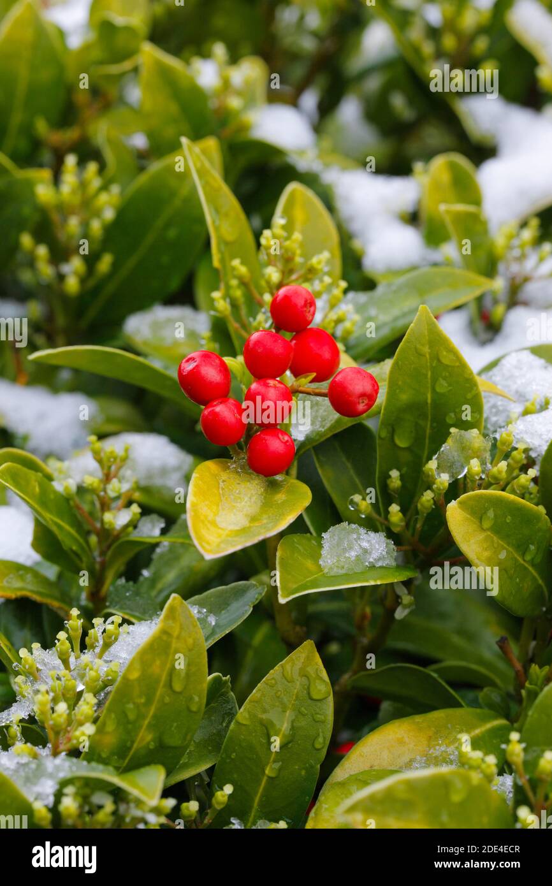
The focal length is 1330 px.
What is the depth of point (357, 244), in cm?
31.1
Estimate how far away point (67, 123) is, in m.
0.34
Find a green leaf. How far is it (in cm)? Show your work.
Pixel: (422, 406)
Edge pixels: (384, 513), (438, 324)
Span in the image = sqrt((438 - 384)^2 + (513 - 324)^2) = 197 px
Real span: about 3.5 cm
Distance from the camera = focal length * real span / span in the image = 1330 * 3.5 / 197 = 23.6 cm
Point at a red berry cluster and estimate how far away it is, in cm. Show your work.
Pixel: (268, 386)
Edge pixels: (201, 429), (336, 344)
Span in the image = sqrt((336 - 201)^2 + (429 - 344)^2) = 160 px
Real span: about 2.7 cm
Distance from the camera = focal length * real span / span in the image = 1330 * 2.7 / 160 = 22.4 cm
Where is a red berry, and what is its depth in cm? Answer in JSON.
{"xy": [204, 377], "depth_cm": 22.7}
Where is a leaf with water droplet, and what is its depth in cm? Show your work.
Pixel: (277, 743)
Edge pixels: (245, 827), (313, 644)
Span in the image = sqrt((313 - 245)^2 + (827 - 644)^2) = 195 px
Real span: about 3.3 cm
Distance from the camera = focal length * real span / span in the image = 1330 * 3.3 / 195 = 22.5 cm
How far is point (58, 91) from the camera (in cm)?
32.9
